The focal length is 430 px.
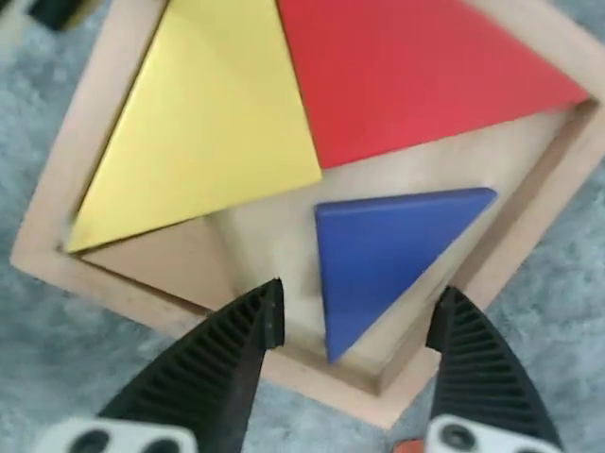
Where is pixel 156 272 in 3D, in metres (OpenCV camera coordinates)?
(-0.042, 0.012, 0.114)

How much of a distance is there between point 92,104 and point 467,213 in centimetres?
9.9

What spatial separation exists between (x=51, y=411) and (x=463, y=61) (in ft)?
0.517

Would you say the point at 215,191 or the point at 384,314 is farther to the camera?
the point at 384,314

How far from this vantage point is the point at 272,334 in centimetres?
11.2

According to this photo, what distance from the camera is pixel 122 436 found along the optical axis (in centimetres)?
6.9

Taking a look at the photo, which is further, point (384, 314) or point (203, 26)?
point (384, 314)

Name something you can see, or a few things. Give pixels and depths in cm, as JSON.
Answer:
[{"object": "big yellow triangle", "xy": [204, 123], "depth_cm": 10.2}, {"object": "smaller blue triangle", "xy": [382, 251], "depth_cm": 11.9}, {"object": "square wooden tray", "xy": [66, 180], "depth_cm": 10.6}, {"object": "big red triangle", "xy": [416, 65], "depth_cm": 10.0}]

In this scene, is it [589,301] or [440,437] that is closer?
[440,437]

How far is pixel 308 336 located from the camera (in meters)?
0.132

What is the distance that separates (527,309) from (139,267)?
11.5 cm

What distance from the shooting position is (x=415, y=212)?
0.115 m

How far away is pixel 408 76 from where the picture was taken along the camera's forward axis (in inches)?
3.95

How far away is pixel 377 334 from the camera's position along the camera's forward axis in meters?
0.133

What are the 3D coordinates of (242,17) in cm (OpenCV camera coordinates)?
(-1.5, -4.6, 9.5)

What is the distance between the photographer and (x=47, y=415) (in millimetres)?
136

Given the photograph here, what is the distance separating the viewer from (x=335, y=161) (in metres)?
0.106

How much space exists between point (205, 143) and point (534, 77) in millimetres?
81
